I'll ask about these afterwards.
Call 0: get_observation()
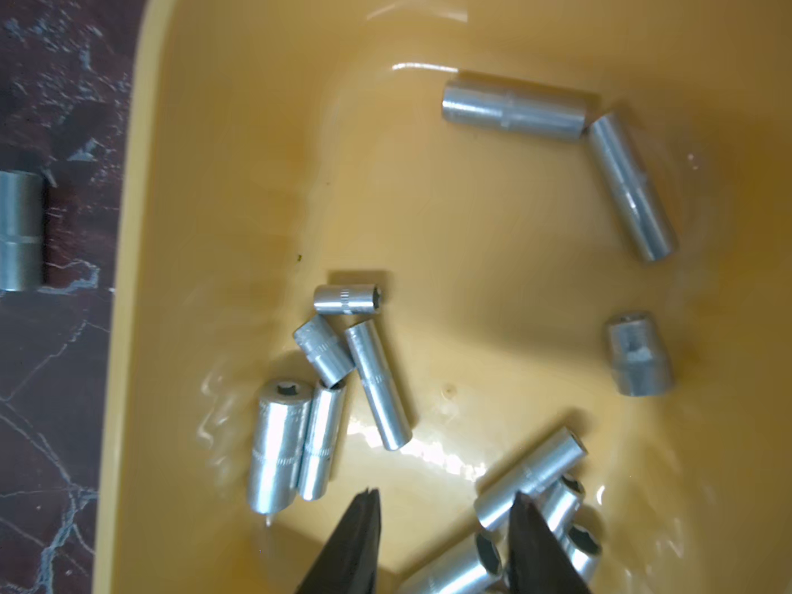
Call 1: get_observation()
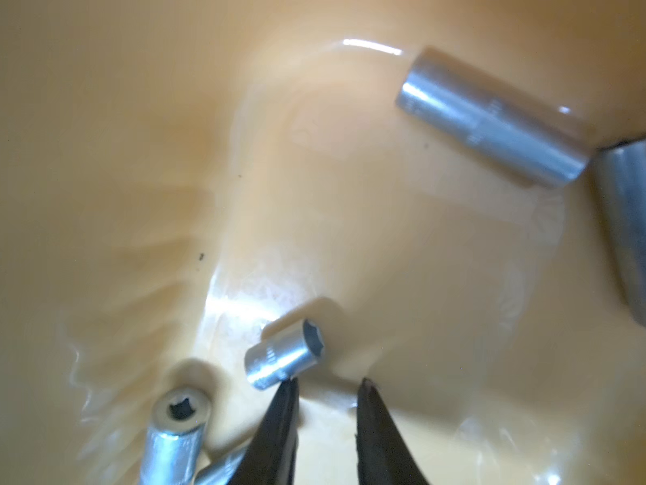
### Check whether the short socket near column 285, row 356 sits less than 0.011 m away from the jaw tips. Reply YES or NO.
NO

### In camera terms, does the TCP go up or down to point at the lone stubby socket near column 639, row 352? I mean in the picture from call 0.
Needs to go up.

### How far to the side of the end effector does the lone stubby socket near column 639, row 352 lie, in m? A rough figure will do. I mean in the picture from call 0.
0.06 m to the right, approximately.

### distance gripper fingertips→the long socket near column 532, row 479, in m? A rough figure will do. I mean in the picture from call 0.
My estimate: 0.06 m.

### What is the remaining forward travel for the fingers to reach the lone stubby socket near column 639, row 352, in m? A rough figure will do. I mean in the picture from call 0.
About 0.04 m along the axis.

